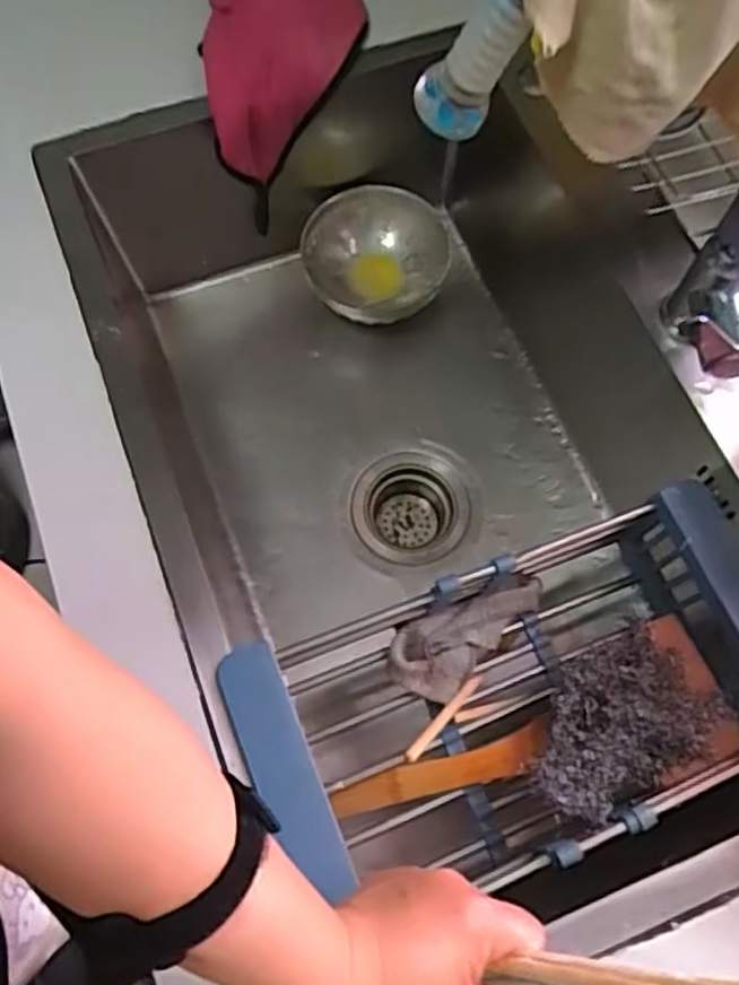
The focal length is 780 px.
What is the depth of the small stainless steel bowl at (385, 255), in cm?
75.7
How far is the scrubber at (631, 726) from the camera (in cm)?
51.6
